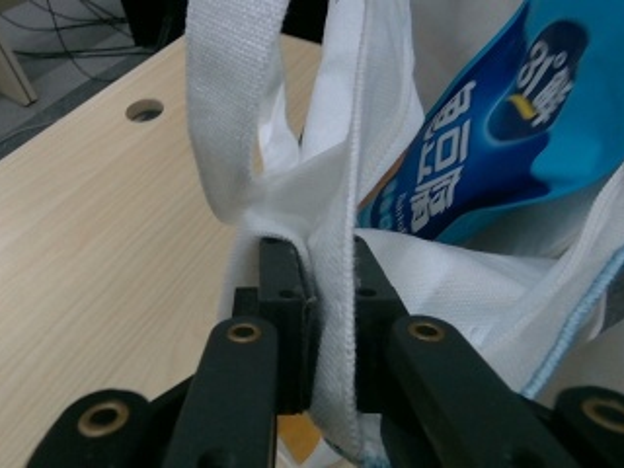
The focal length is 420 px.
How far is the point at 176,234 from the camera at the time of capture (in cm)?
41.2

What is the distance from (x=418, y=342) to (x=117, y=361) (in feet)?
1.066

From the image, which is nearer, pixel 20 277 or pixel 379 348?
pixel 379 348

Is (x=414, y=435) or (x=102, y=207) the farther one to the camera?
(x=102, y=207)

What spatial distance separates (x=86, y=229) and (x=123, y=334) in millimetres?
132

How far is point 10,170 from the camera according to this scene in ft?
1.523

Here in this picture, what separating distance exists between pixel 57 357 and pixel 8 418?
0.052 metres

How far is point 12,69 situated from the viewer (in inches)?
64.54

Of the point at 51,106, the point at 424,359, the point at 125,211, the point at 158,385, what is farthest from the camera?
the point at 51,106

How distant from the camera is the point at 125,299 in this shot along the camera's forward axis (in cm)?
36.6

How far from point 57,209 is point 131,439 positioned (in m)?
0.452

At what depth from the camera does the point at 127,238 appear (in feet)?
1.332

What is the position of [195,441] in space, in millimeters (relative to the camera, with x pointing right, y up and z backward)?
(-14, -25, -49)

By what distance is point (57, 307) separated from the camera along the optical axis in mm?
357

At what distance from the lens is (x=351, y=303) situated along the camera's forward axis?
8.0 centimetres

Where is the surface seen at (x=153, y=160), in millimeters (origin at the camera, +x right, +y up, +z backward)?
(-184, 85, -476)

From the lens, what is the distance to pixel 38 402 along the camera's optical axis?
30.7 centimetres
